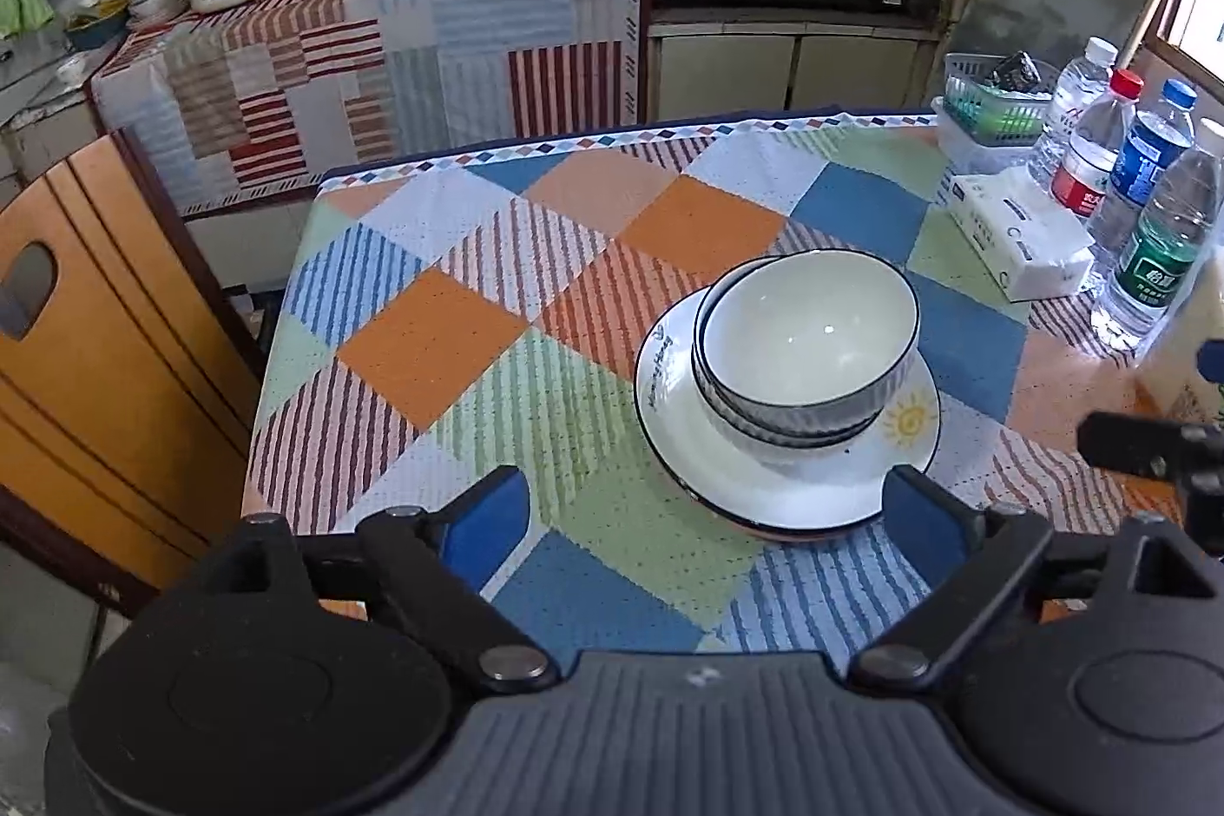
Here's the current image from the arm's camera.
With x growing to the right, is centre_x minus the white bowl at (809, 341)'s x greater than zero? no
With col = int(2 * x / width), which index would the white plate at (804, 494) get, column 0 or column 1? column 1
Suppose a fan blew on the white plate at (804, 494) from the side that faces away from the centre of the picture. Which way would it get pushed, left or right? left
